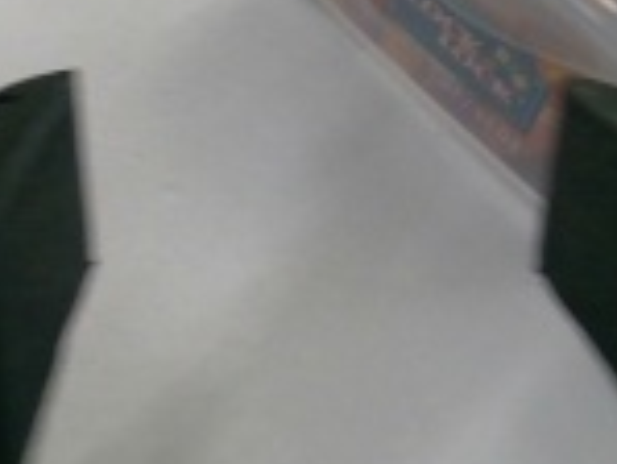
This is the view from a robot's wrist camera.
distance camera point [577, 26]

132 millimetres

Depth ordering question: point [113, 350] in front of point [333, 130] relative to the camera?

yes

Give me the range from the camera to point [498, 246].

167 millimetres

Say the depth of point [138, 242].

159 millimetres

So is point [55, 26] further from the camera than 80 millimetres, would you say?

yes

